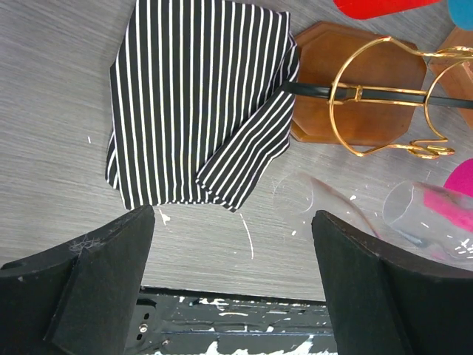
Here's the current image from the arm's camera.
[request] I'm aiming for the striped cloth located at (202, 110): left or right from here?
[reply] left
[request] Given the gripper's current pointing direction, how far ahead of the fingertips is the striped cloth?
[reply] approx. 6.4 inches
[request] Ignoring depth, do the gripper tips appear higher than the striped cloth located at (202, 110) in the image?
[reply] no
